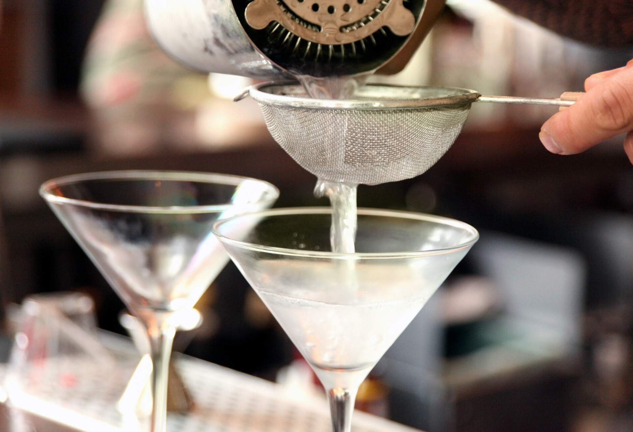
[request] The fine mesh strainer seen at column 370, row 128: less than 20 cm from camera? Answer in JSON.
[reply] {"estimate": false}
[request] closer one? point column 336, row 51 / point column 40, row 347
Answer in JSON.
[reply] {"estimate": "point column 336, row 51"}
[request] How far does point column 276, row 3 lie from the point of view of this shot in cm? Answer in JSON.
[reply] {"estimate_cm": 39.5}
